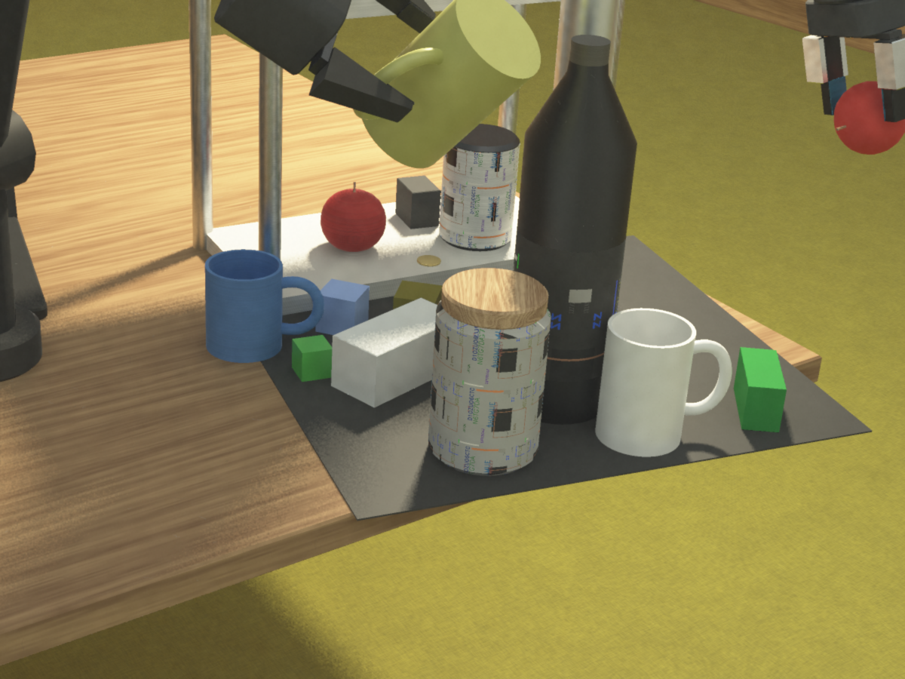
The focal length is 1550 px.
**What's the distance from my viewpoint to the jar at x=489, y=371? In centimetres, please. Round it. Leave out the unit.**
115

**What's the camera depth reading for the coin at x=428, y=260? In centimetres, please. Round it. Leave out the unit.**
151

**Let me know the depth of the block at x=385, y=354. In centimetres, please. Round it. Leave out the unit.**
127

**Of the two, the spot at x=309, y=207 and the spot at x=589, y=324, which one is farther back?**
spot at x=309, y=207

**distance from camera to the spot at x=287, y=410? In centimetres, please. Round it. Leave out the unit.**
128

